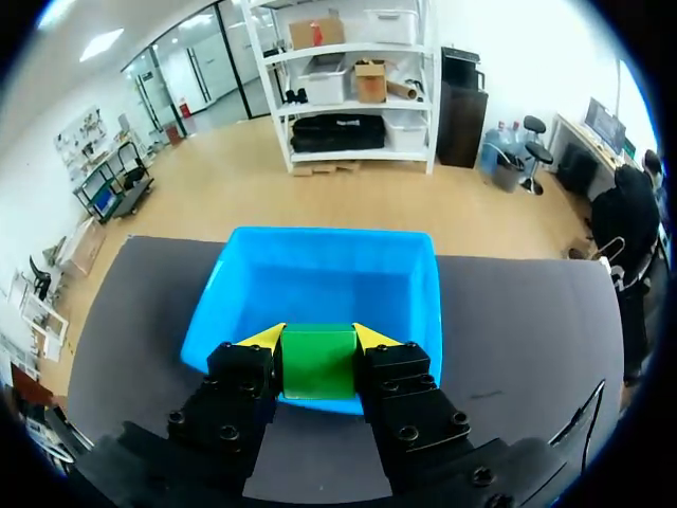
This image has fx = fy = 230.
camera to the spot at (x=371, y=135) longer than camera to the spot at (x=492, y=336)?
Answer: Yep.
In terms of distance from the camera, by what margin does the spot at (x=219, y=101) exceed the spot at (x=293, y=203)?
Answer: Around 121 cm.
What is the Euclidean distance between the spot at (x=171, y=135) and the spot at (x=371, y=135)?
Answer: Around 355 cm.
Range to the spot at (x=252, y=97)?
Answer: Around 272 cm.
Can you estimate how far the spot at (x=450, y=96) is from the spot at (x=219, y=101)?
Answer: Around 328 cm.
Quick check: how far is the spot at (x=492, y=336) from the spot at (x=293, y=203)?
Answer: Around 143 cm.
